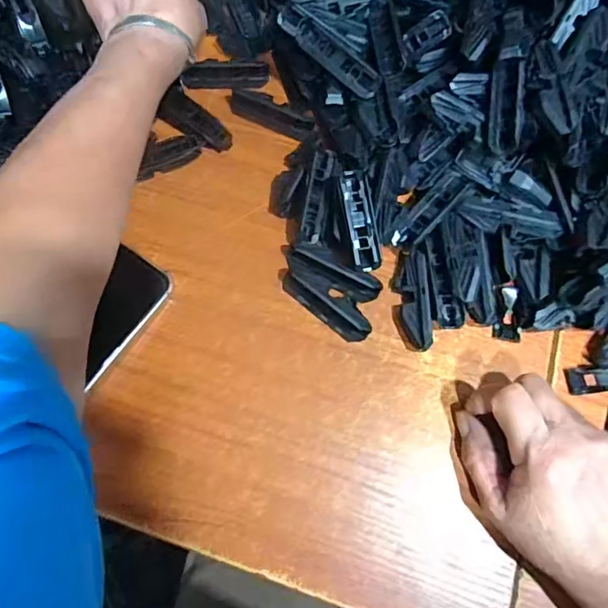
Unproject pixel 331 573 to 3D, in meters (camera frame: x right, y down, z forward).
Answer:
(0.017, 0.169, 0.331)

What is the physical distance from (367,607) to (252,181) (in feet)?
1.010

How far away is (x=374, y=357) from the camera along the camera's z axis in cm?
37.3

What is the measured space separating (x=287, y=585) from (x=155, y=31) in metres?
0.371

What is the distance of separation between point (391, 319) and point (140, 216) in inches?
8.18

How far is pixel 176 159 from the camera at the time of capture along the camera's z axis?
404mm

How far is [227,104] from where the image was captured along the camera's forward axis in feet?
1.392

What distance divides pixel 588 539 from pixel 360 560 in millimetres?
132

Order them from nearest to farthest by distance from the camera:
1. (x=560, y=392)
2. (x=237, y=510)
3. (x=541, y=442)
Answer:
(x=541, y=442) < (x=237, y=510) < (x=560, y=392)

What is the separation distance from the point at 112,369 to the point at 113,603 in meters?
0.383

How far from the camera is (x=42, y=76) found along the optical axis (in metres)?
0.374

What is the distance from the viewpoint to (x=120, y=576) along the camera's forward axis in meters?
0.596

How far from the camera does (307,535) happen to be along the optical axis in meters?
0.336

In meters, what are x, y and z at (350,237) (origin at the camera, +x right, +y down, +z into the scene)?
(0.033, -0.048, 0.371)

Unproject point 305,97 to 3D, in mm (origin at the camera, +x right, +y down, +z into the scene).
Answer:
(1, -171, 416)

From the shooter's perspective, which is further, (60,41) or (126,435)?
(60,41)

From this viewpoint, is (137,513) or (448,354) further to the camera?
(448,354)

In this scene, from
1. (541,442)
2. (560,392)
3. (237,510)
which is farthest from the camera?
(560,392)

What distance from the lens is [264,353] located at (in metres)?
0.368

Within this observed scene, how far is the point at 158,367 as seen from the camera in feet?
1.176

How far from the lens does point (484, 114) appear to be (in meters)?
0.372

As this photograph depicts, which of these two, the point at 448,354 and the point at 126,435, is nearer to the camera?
the point at 126,435

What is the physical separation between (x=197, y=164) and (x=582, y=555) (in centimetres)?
36.6
